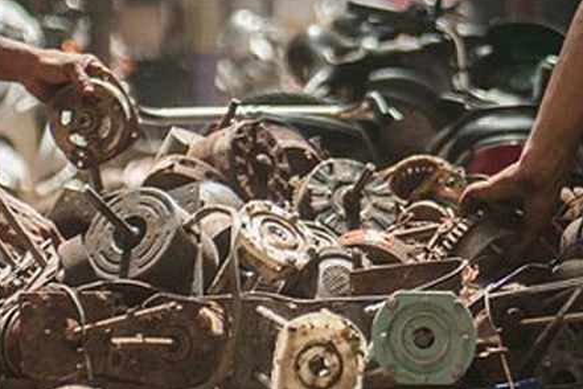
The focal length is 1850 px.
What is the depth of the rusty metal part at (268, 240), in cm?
337.7
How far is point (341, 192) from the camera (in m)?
3.934
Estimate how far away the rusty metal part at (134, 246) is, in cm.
324.8
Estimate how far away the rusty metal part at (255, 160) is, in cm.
423.0
